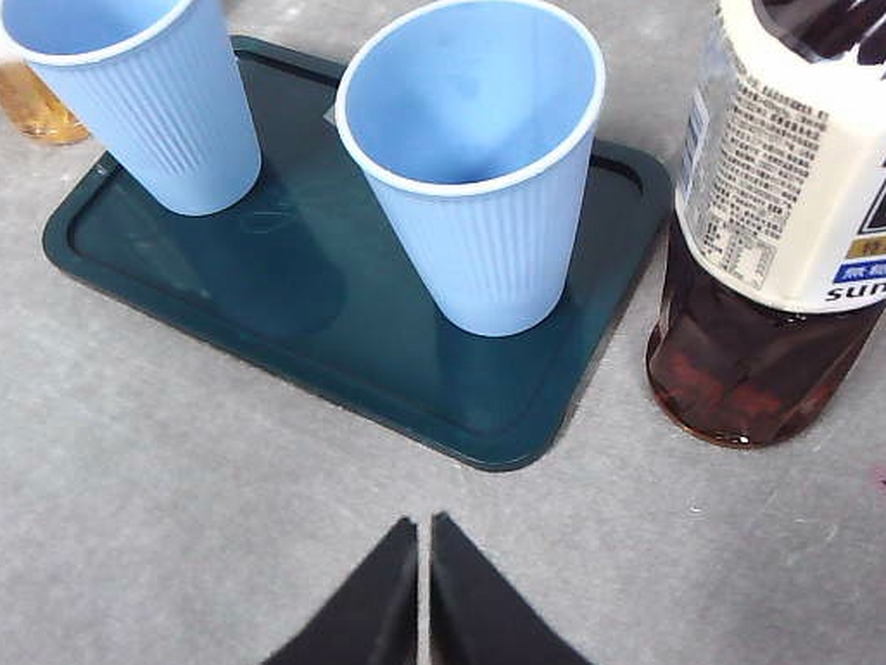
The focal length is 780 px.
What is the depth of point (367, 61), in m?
0.252
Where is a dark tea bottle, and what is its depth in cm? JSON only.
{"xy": [812, 185], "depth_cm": 16.2}
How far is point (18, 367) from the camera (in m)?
0.351
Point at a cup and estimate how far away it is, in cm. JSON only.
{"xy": [475, 151], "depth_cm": 30.2}
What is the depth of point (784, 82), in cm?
14.9
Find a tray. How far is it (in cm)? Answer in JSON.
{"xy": [166, 246], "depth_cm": 36.4}
